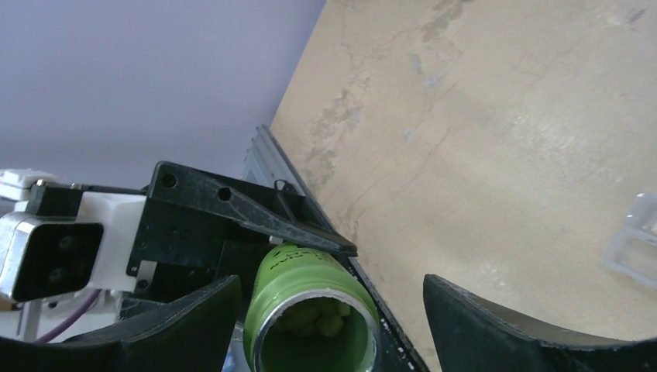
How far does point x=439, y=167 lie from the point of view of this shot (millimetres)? 389 mm
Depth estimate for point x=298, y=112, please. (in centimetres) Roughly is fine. 65 cm
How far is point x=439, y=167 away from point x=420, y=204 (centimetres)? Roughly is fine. 5 cm
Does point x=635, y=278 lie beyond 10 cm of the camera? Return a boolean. true
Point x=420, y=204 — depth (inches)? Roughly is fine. 16 in
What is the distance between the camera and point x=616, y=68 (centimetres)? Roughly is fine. 27 cm
